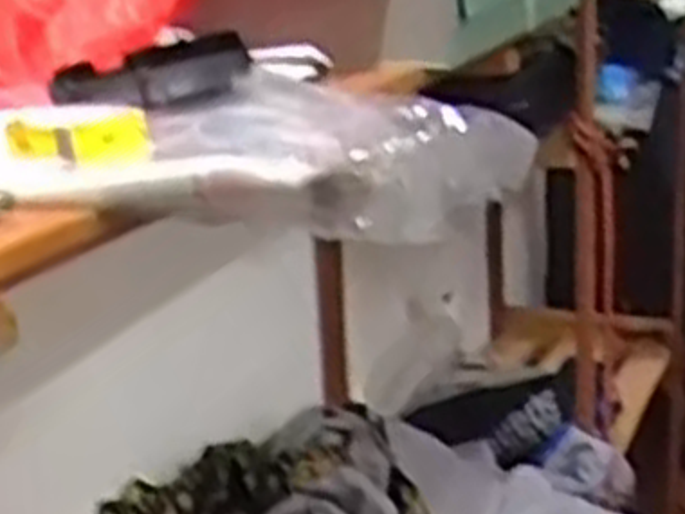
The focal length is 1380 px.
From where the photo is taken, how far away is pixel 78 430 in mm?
1201

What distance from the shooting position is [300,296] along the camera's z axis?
154.9 cm

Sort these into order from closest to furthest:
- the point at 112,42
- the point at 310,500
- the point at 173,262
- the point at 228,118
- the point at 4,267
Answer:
the point at 4,267 < the point at 228,118 < the point at 112,42 < the point at 310,500 < the point at 173,262

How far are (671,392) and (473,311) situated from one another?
0.34 m

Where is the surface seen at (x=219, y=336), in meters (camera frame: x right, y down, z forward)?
(-0.121, 0.078, 1.377)

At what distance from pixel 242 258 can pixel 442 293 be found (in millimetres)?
523

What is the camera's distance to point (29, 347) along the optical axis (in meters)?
1.15

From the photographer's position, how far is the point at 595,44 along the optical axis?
4.814 ft

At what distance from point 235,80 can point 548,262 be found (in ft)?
5.63

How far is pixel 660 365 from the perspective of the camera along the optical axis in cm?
213.2

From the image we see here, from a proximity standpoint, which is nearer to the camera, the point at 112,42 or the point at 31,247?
the point at 31,247

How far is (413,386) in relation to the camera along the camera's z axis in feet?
5.89

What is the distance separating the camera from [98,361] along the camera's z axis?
121.9 centimetres

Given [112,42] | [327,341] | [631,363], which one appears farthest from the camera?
[631,363]

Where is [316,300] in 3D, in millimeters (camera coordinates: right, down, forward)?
(-30, 50, 1591)

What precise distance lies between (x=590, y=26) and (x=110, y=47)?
2.299ft

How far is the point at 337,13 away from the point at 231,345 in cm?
53.1

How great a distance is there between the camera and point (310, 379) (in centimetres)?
157.0

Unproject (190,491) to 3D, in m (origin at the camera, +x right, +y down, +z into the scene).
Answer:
(-0.133, 0.206, 1.233)

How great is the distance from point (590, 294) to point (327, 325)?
31.8cm

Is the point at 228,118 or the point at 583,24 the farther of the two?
the point at 583,24

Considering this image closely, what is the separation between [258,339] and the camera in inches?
56.91

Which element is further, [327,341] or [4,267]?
[327,341]
